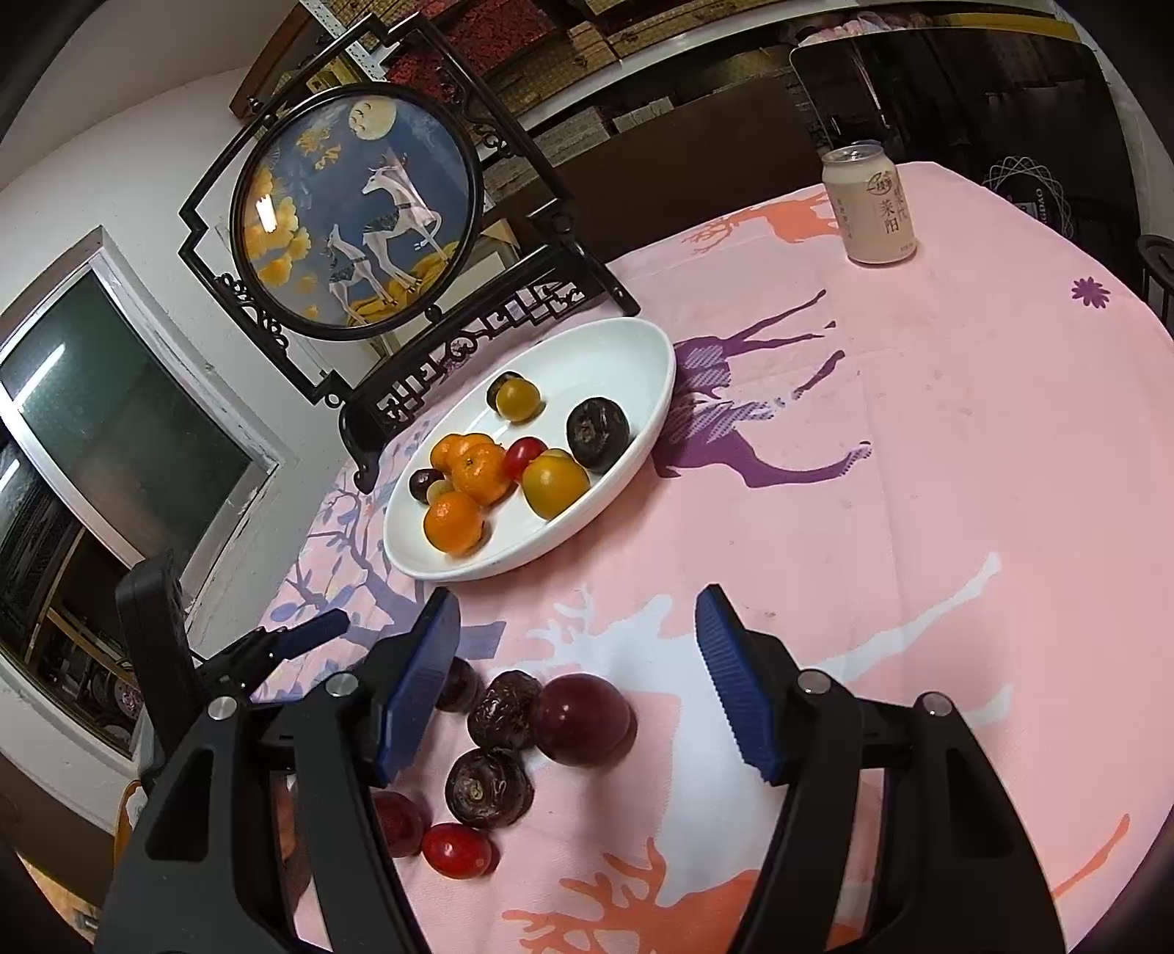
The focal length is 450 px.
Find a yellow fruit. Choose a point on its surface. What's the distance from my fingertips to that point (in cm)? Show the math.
Where the fingertips would meet: at (584, 603), depth: about 12.9 cm
Yellow fruit: at (556, 483), depth: about 24.1 cm
Forward = object depth - fingertip depth = 24.1 - 12.9 = 11.2 cm
Right of the fingertips: about -1.4 cm
Down from the fingertips: about -3.4 cm
Distance = sqrt(forward^2 + right^2 + down^2) = sqrt(11.2^2 + (-1.4)^2 + (-3.4)^2) = 11.8 cm
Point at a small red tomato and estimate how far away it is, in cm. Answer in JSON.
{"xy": [457, 850], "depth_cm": 13.7}
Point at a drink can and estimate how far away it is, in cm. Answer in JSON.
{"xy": [870, 205], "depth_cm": 23.1}
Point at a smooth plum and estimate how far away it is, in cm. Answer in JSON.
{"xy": [582, 718], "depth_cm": 15.3}
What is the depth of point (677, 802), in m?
0.134
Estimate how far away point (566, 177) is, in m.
0.974
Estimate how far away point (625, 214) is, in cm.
100.3
